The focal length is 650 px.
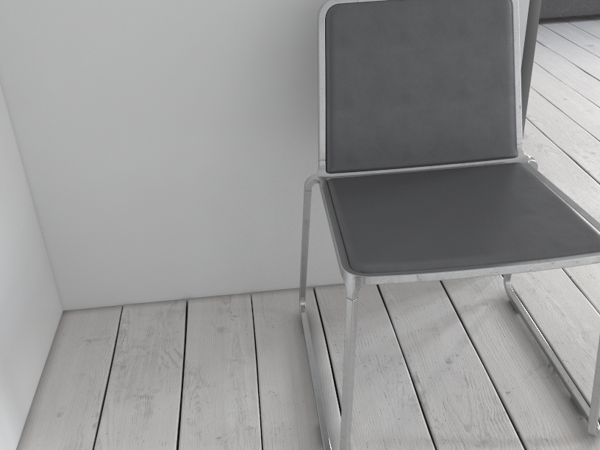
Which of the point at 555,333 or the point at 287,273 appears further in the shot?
the point at 287,273

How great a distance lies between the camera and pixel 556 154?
2.45 meters

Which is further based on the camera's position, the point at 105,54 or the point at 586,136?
the point at 586,136

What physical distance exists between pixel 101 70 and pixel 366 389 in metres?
0.93

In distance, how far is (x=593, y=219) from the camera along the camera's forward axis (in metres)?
1.19

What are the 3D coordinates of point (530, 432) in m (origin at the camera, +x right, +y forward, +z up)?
(0.47, 1.35, -0.42)

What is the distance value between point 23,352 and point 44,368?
0.45 ft

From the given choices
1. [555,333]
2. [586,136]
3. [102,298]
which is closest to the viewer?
[555,333]

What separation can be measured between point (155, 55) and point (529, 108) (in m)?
1.95

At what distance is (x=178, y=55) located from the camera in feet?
4.73

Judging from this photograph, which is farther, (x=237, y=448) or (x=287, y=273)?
(x=287, y=273)

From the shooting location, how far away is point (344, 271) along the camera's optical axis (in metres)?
1.08

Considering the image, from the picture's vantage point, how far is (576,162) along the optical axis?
239cm

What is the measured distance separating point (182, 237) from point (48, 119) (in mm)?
436

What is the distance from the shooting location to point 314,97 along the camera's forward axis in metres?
1.53

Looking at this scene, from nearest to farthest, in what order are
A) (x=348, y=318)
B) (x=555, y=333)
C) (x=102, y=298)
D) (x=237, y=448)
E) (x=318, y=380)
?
(x=348, y=318), (x=237, y=448), (x=318, y=380), (x=555, y=333), (x=102, y=298)

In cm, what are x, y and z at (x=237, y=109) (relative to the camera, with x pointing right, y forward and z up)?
(-15, 152, 27)

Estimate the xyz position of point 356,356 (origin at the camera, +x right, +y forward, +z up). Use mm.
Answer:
(135, 1561, -313)

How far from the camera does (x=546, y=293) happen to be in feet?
5.70

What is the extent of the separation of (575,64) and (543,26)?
771mm

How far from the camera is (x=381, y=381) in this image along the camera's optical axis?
149cm

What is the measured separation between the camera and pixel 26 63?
4.64 ft

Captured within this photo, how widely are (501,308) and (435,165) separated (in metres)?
0.49
